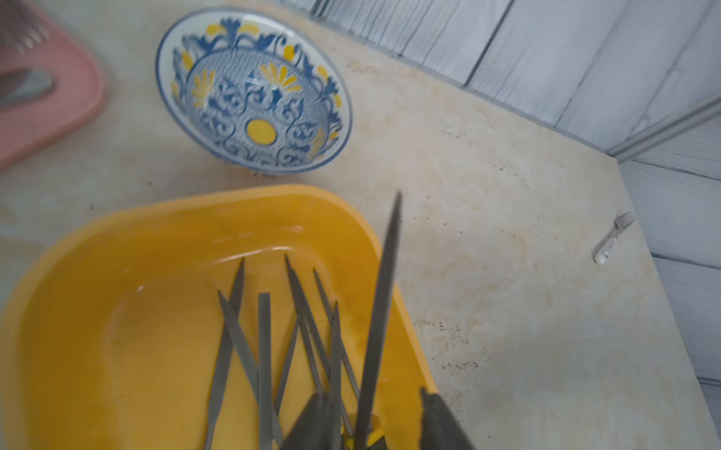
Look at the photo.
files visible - True.
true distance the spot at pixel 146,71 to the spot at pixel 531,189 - 47.2 cm.
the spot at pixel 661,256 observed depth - 56.4 cm.
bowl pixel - 254,92
